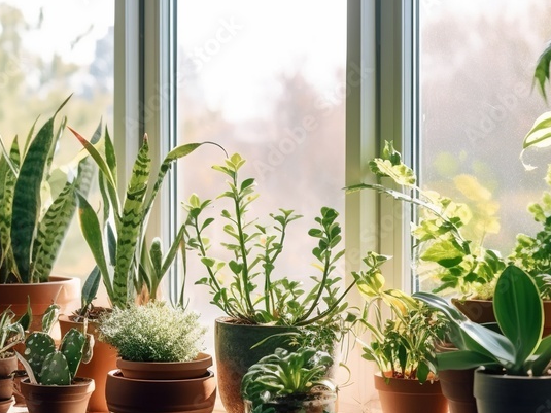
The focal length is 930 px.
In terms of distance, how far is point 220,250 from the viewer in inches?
76.7

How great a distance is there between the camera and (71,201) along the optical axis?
180cm

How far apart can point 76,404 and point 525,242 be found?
809mm

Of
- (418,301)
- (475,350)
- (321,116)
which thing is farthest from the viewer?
(321,116)

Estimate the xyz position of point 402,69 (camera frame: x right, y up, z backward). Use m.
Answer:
(0.23, 0.25, -1.73)

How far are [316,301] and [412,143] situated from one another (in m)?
0.37

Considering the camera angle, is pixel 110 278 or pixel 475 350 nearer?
pixel 475 350

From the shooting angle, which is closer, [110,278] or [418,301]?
[418,301]

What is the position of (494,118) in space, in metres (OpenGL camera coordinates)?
(0.39, 0.16, -1.68)

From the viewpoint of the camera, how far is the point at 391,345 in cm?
152

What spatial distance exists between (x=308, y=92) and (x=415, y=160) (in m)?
0.25

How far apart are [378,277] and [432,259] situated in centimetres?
11

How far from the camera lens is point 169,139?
2000 millimetres

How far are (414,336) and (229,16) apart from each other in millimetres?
788

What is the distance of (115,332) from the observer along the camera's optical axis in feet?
5.22

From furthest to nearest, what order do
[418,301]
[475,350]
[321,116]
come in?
1. [321,116]
2. [418,301]
3. [475,350]

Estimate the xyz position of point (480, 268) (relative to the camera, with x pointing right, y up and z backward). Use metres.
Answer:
(0.33, -0.10, -1.49)

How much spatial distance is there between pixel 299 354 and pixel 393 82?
1.96ft

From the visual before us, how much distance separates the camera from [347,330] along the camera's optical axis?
157 centimetres

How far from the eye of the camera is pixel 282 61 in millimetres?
1850

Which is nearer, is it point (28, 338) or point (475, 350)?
point (475, 350)

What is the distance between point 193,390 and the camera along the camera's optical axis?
1.55 metres

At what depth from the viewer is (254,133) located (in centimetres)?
189
